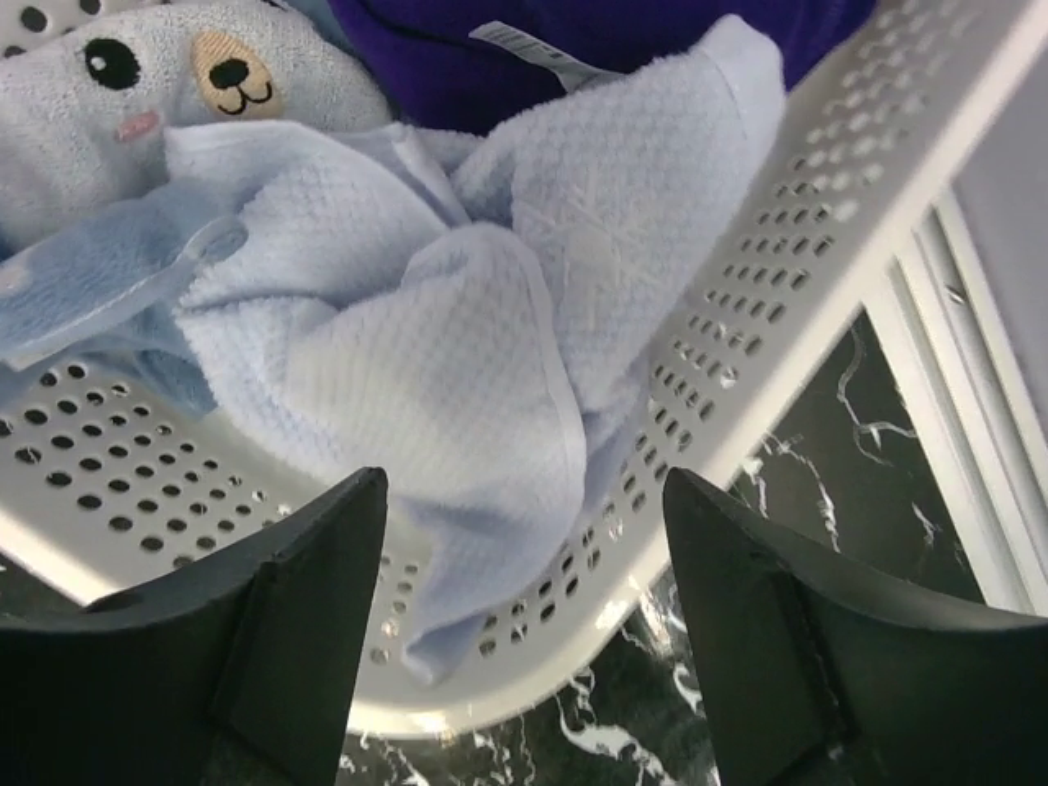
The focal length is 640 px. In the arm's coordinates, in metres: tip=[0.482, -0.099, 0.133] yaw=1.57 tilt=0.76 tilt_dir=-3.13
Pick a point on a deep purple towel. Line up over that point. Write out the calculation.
Deep purple towel: at (452, 81)
Spot straight below the gripper: (527, 442)
Gap right in the picture ≈ -0.022 m
Gap up in the picture ≈ 0.113 m
Picture right, in the arm's axes = (cos(yaw), sin(yaw)) = (cos(1.57), sin(1.57)) = (0.001, 1.000)
Picture up, in the arm's axes = (-sin(yaw), cos(yaw)) = (-1.000, 0.001)
Move = gap right × picture right + gap up × picture up = -0.022 × (0.001, 1.000) + 0.113 × (-1.000, 0.001) = (-0.113, -0.022) m
Target = tip + move = (0.482, -0.099) + (-0.113, -0.022) = (0.369, -0.121) m
Distance to move = √((-0.113)² + (-0.022)²) = 0.115 m
Lined up to begin with (within 0.02 m)? 0.115 ≥ 0.02, so no
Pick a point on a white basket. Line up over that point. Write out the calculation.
White basket: at (886, 121)
Spot straight below the gripper: (527, 442)
Gap right in the picture ≈ 0.106 m
Gap up in the picture ≈ 0.095 m
Picture right, in the arm's axes = (cos(yaw), sin(yaw)) = (cos(1.57), sin(1.57)) = (0.001, 1.000)
Picture up, in the arm's axes = (-sin(yaw), cos(yaw)) = (-1.000, 0.001)
Move = gap right × picture right + gap up × picture up = 0.106 × (0.001, 1.000) + 0.095 × (-1.000, 0.001) = (-0.095, 0.106) m
Target = tip + move = (0.482, -0.099) + (-0.095, 0.106) = (0.387, 0.007) m
Distance to move = √((-0.095)² + 0.106²) = 0.142 m
Lined up to begin with (within 0.02 m)? 0.142 ≥ 0.02, so no
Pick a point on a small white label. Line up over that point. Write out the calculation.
Small white label: at (573, 72)
Spot straight below the gripper: (527, 442)
Gap right in the picture ≈ 0.015 m
Gap up in the picture ≈ 0.112 m
Picture right, in the arm's axes = (cos(yaw), sin(yaw)) = (cos(1.57), sin(1.57)) = (0.001, 1.000)
Picture up, in the arm's axes = (-sin(yaw), cos(yaw)) = (-1.000, 0.001)
Move = gap right × picture right + gap up × picture up = 0.015 × (0.001, 1.000) + 0.112 × (-1.000, 0.001) = (-0.112, 0.015) m
Target = tip + move = (0.482, -0.099) + (-0.112, 0.015) = (0.370, -0.084) m
Distance to move = √((-0.112)² + 0.015²) = 0.113 m
Lined up to begin with (within 0.02 m)? 0.113 ≥ 0.02, so no
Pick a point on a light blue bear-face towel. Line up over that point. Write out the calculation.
Light blue bear-face towel: at (428, 326)
Spot straight below the gripper: (527, 442)
Gap right in the picture ≈ -0.030 m
Gap up in the picture ≈ 0.037 m
Picture right, in the arm's axes = (cos(yaw), sin(yaw)) = (cos(1.57), sin(1.57)) = (0.001, 1.000)
Picture up, in the arm's axes = (-sin(yaw), cos(yaw)) = (-1.000, 0.001)
Move = gap right × picture right + gap up × picture up = -0.030 × (0.001, 1.000) + 0.037 × (-1.000, 0.001) = (-0.037, -0.030) m
Target = tip + move = (0.482, -0.099) + (-0.037, -0.030) = (0.445, -0.129) m
Distance to move = √((-0.037)² + (-0.030)²) = 0.048 m
Lined up to begin with (within 0.02 m)? 0.048 ≥ 0.02, so no
